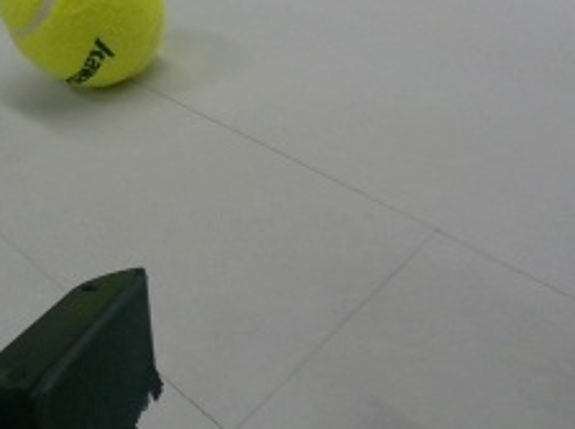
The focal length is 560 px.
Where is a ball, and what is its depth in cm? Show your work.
Location: (80, 19)
Edge pixels: (8, 28), (162, 28)
Apparent span = 162 - 8 = 154 px
Real span ≈ 5.9 cm
Distance = focal length · real span / apparent span = 560 · 5.9 / 154 = 21.5 cm
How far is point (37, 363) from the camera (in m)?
0.068
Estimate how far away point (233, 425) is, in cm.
13.8
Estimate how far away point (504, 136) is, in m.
0.216
